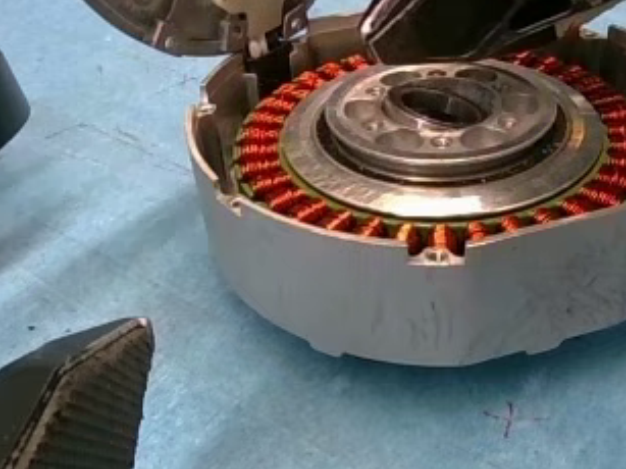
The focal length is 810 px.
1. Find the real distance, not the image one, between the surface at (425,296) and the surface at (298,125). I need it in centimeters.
~5.5 centimeters
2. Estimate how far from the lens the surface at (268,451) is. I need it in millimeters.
~134 millimeters
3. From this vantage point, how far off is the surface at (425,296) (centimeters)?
~12.1 centimeters
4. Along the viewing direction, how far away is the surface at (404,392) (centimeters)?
~14.2 centimeters
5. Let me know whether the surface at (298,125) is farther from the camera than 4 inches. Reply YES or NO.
YES
